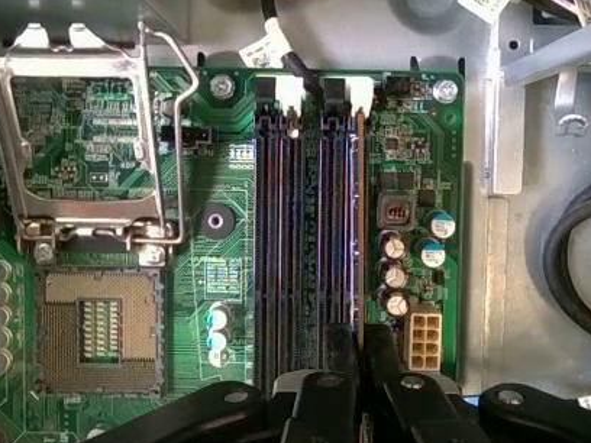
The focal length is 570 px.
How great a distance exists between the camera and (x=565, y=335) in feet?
0.669

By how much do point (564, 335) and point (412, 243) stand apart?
0.233 ft

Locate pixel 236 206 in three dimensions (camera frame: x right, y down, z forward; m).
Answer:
(-0.019, -0.005, 0.187)

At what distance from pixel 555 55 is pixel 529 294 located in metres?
0.092

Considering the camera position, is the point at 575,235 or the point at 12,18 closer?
the point at 12,18

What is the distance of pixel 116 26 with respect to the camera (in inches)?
6.17

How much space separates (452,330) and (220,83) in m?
0.111

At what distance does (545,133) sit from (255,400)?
5.68 inches

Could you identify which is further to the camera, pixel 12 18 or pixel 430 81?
pixel 430 81

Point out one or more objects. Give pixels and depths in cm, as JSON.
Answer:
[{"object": "ram", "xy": [357, 272], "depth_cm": 17.4}, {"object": "motherboard", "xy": [218, 272], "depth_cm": 19.0}]

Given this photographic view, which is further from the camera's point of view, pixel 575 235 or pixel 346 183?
pixel 575 235

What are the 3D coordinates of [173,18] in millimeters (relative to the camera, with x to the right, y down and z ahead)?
(-36, -61, 169)

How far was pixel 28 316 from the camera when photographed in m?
0.192

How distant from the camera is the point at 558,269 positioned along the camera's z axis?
0.642 ft

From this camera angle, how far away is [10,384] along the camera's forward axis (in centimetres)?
19.5

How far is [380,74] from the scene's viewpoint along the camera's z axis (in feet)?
0.599

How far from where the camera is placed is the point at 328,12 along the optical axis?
18.9 cm

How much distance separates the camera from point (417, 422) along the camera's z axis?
3.96 inches
